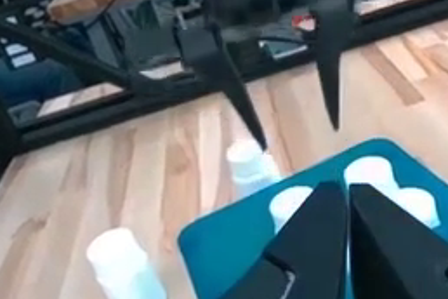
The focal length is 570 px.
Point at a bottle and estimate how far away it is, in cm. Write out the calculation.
Position in the image: (125, 275)
Edge pixels: (103, 289), (149, 265)
Apparent size = √((149 − 103)² + (289 − 265)²) = 52 px
True size ≈ 3.8 cm
Distance from the camera = focal length × true size / apparent size = 570 × 3.8 / 52 = 41.7 cm
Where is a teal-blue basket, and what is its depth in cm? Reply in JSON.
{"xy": [223, 242], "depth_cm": 44.2}
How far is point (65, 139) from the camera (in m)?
0.804
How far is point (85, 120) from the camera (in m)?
0.807
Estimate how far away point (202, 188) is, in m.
0.600
